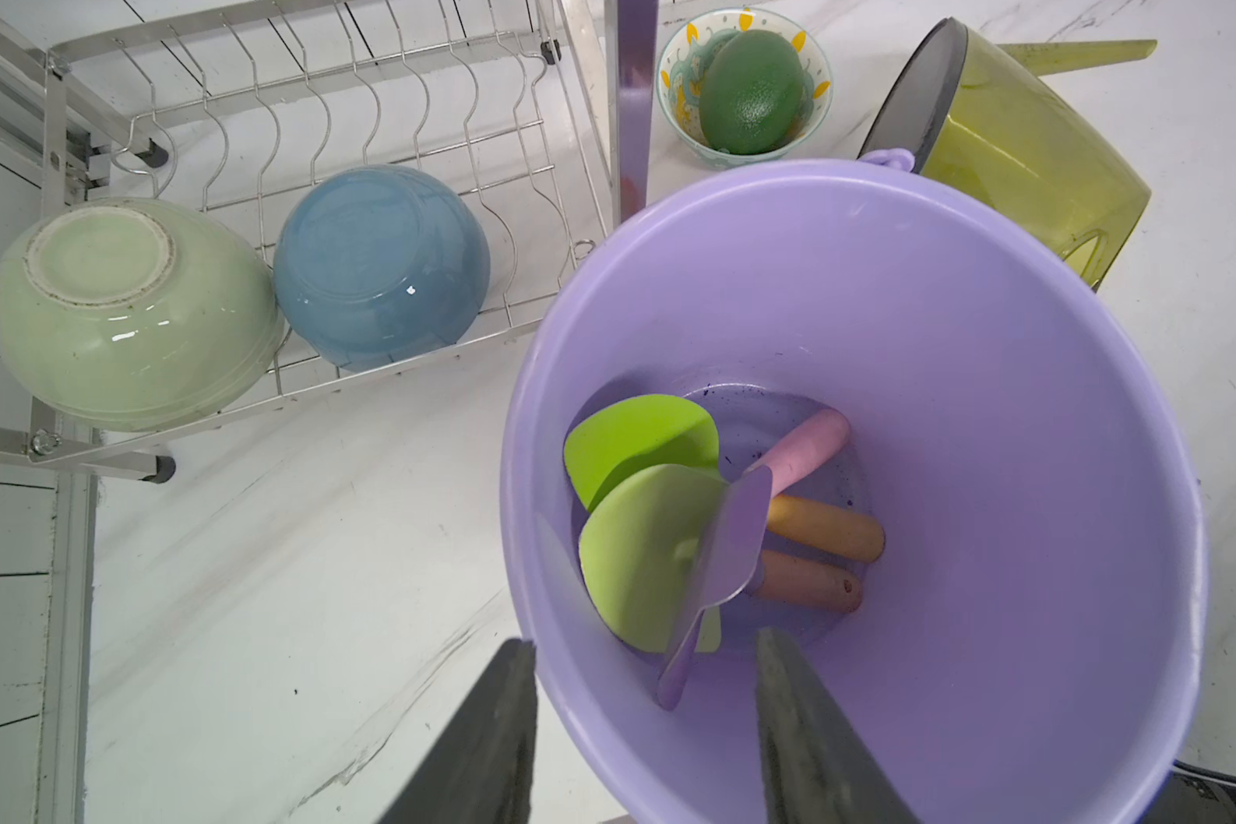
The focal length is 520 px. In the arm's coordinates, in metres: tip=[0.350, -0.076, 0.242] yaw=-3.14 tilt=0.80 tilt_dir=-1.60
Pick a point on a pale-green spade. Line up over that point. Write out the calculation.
Pale-green spade: pixel (642, 552)
Spot straight below the gripper: (615, 585)
Error right in the picture: about 0.010 m
Error up in the picture: about 0.017 m
Picture right, in the arm's axes = (cos(yaw), sin(yaw)) = (cos(-3.14), sin(-3.14)) = (-1.000, -0.002)
Picture up, in the arm's axes = (-sin(yaw), cos(yaw)) = (0.002, -1.000)
Move = error right * picture right + error up * picture up = 0.010 * (-1.000, -0.002) + 0.017 * (0.002, -1.000) = (-0.010, -0.017) m
Goal = tip + move = (0.350, -0.076) + (-0.010, -0.017) = (0.340, -0.093) m
Length of the move = sqrt((-0.010)^2 + (-0.017)^2) = 0.01972 m
Lined up to begin with (within 0.02 m)? 0.01972 < 0.02, so yes
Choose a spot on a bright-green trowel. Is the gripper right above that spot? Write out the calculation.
Bright-green trowel: pixel (638, 439)
Spot straight below the gripper: (615, 585)
Error right in the picture: about 0.009 m
Error up in the picture: about 0.060 m
Picture right, in the arm's axes = (cos(yaw), sin(yaw)) = (cos(-3.14), sin(-3.14)) = (-1.000, -0.002)
Picture up, in the arm's axes = (-sin(yaw), cos(yaw)) = (0.002, -1.000)
Move = error right * picture right + error up * picture up = 0.009 * (-1.000, -0.002) + 0.060 * (0.002, -1.000) = (-0.009, -0.060) m
Goal = tip + move = (0.350, -0.076) + (-0.009, -0.060) = (0.341, -0.136) m
Length of the move = sqrt((-0.009)^2 + (-0.060)^2) = 0.061 m
Lined up (within 0.02 m)? 0.061 >= 0.02, so no
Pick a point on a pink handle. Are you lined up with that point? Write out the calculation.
Pink handle: pixel (808, 443)
Spot straight below the gripper: (615, 585)
Error right in the picture: about 0.104 m
Error up in the picture: about 0.070 m
Picture right, in the arm's axes = (cos(yaw), sin(yaw)) = (cos(-3.14), sin(-3.14)) = (-1.000, -0.002)
Picture up, in the arm's axes = (-sin(yaw), cos(yaw)) = (0.002, -1.000)
Move = error right * picture right + error up * picture up = 0.104 * (-1.000, -0.002) + 0.070 * (0.002, -1.000) = (-0.104, -0.070) m
Goal = tip + move = (0.350, -0.076) + (-0.104, -0.070) = (0.246, -0.146) m
Length of the move = sqrt((-0.104)^2 + (-0.070)^2) = 0.125 m
Lined up (within 0.02 m)? 0.125 >= 0.02, so no
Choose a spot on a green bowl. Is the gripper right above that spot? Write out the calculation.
Green bowl: pixel (128, 311)
Spot straight below the gripper: (615, 585)
Error right in the picture: about -0.214 m
Error up in the picture: about 0.110 m
Picture right, in the arm's axes = (cos(yaw), sin(yaw)) = (cos(-3.14), sin(-3.14)) = (-1.000, -0.002)
Picture up, in the arm's axes = (-sin(yaw), cos(yaw)) = (0.002, -1.000)
Move = error right * picture right + error up * picture up = -0.214 * (-1.000, -0.002) + 0.110 * (0.002, -1.000) = (0.214, -0.110) m
Goal = tip + move = (0.350, -0.076) + (0.214, -0.110) = (0.564, -0.186) m
Length of the move = sqrt(0.214^2 + (-0.110)^2) = 0.241 m
Lined up (within 0.02 m)? 0.241 >= 0.02, so no
